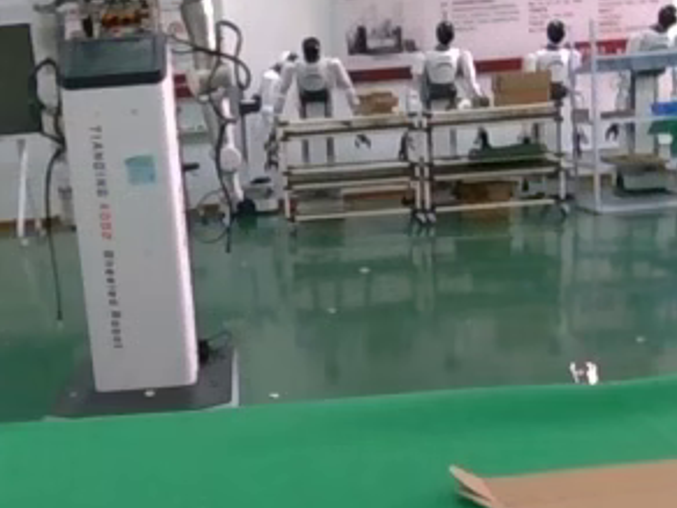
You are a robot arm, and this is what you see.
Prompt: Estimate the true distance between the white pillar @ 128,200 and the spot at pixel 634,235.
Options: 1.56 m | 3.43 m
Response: 3.43 m

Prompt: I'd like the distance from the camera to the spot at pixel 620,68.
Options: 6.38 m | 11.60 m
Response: 6.38 m

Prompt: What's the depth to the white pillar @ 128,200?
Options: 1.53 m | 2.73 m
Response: 2.73 m

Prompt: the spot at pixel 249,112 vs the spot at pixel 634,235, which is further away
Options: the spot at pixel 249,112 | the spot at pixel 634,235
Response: the spot at pixel 249,112

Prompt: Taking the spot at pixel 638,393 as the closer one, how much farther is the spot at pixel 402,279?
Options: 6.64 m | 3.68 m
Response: 3.68 m

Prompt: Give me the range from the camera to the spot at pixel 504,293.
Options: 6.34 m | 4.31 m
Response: 4.31 m

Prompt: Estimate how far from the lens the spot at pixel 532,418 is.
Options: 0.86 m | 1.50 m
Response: 0.86 m

